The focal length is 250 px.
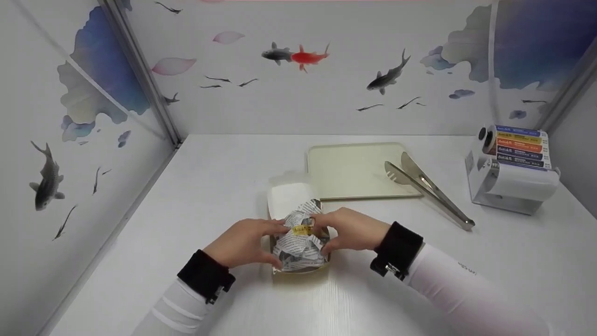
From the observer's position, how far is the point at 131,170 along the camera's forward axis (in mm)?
735

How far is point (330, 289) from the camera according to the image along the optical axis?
19.04 inches

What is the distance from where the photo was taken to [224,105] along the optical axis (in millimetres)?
833

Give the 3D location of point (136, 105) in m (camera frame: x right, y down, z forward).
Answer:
(-0.476, -0.187, 0.747)

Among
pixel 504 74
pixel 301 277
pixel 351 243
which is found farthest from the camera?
pixel 504 74

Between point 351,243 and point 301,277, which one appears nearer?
point 351,243

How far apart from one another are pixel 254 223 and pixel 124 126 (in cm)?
52.5

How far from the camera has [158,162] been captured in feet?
2.800

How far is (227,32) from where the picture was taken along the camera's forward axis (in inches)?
26.57

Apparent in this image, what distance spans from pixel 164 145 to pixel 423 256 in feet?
2.812

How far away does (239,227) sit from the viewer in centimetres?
46.5

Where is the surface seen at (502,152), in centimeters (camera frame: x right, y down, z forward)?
(47.7, -3.4, 56.7)

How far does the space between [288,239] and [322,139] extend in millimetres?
444

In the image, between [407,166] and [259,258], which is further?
[407,166]

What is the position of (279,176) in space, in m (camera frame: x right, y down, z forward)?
(-0.039, 0.023, 0.647)

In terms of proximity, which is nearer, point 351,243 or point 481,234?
point 351,243

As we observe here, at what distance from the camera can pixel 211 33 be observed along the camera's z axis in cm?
68.1

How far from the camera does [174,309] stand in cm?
36.5

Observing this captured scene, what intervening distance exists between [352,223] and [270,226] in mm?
155

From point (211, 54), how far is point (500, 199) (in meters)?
0.858

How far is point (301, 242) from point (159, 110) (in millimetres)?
672

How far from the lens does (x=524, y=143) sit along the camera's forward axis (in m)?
0.573

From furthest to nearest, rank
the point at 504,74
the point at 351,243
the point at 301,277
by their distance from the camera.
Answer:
the point at 504,74 → the point at 301,277 → the point at 351,243
